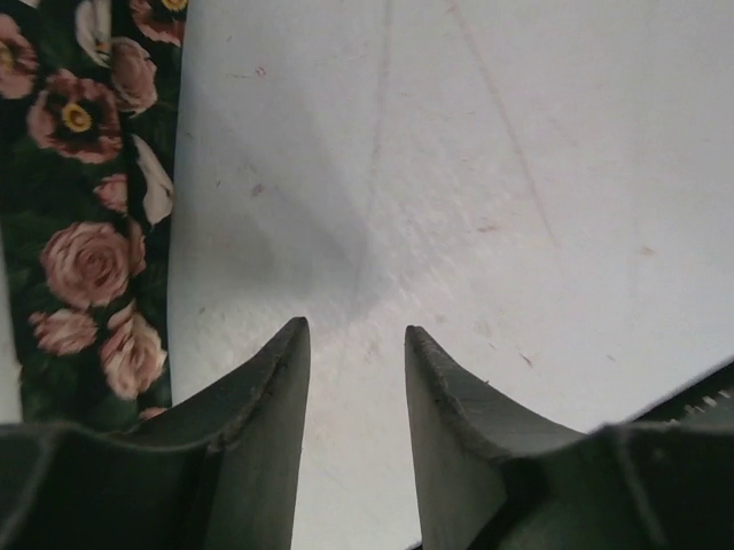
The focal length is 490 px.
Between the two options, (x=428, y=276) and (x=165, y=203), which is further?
(x=428, y=276)

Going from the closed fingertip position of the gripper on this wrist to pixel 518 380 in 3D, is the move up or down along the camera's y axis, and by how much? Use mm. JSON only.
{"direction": "down", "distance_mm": 23}

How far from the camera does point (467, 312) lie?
6.95 inches

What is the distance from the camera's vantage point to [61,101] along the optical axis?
0.391ft

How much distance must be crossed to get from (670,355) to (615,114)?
0.345ft

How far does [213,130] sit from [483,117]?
8.0cm

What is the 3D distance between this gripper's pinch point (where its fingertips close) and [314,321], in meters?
0.022

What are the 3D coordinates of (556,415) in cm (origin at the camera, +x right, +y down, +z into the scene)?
(7.8, 5.8, 20.4)

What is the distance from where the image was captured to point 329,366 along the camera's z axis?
17.5 centimetres

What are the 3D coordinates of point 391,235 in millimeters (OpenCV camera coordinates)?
(8, -13, 160)

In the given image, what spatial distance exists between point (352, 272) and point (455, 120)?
0.057m

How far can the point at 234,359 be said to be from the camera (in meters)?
0.168

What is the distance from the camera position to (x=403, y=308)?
171 mm

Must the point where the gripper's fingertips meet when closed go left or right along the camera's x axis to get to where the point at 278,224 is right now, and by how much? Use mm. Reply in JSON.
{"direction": "left", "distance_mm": 23}

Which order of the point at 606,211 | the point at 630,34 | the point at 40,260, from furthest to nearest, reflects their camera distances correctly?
the point at 606,211
the point at 630,34
the point at 40,260

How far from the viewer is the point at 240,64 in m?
0.133

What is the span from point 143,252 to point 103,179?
0.073 feet

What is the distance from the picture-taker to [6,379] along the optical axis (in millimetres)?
156

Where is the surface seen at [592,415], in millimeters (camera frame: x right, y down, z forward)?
(94, 59, 207)

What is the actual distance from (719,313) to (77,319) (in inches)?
9.04

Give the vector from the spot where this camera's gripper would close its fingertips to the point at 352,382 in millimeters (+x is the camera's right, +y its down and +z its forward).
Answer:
(-1, 21, 31)

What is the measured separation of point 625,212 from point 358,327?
0.101 m

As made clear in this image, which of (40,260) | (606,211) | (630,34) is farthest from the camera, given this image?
(606,211)

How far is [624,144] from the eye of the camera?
6.37 inches

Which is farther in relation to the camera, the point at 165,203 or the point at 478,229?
the point at 478,229

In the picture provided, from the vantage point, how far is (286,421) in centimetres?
10.6

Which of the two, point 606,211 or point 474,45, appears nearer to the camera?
point 474,45
